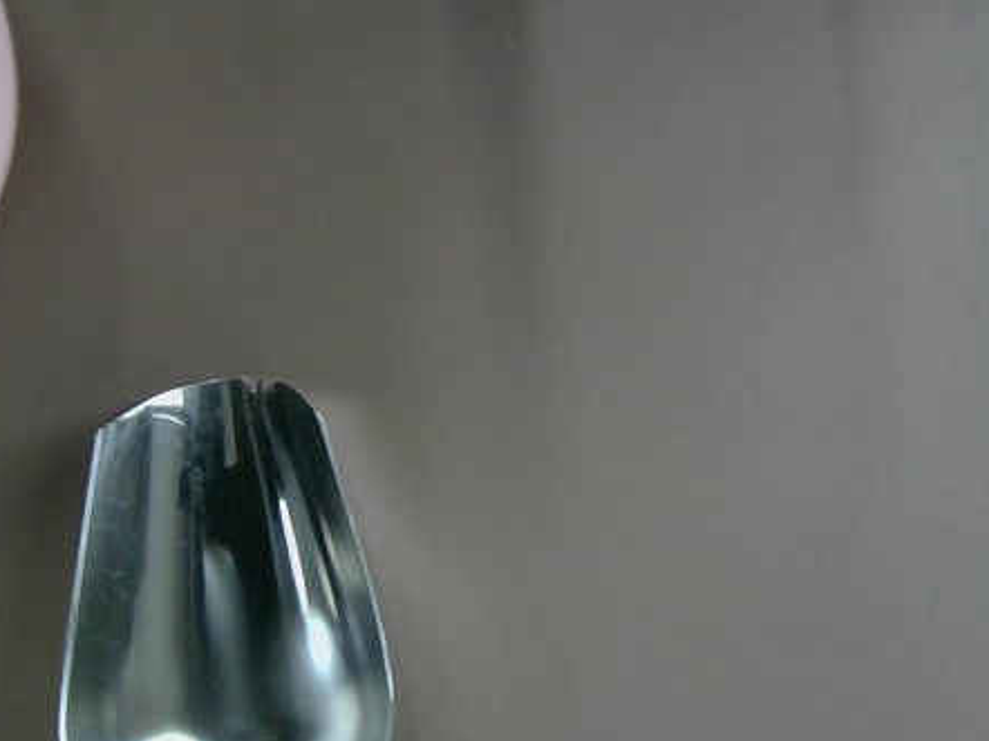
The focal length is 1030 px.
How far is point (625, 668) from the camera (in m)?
0.345
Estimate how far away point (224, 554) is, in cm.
32.0
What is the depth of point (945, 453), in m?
0.345
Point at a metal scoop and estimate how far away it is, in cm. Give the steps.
Position in the image: (227, 697)
Edges: (67, 627), (386, 656)
Size in pixels = sqrt((386 - 67)^2 + (656 - 627)^2) = 320 px
Actual size: about 9.6 cm
Depth = focal length * actual size / size in pixels = 1030 * 9.6 / 320 = 30.9 cm
